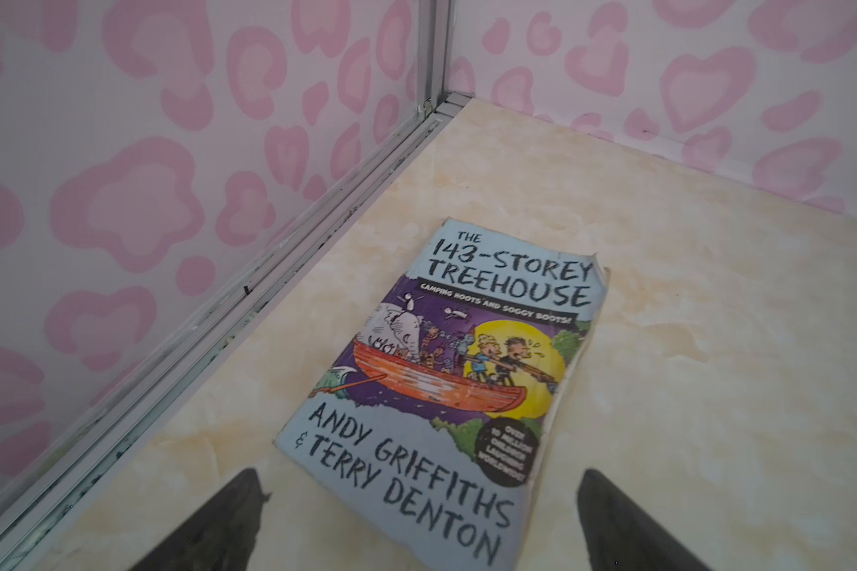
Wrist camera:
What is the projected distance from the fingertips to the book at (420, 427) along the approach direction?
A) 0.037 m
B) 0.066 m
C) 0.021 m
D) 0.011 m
B) 0.066 m

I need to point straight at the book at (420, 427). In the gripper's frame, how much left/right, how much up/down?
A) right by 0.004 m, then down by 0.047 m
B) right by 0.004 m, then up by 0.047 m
A) right by 0.004 m, then down by 0.047 m

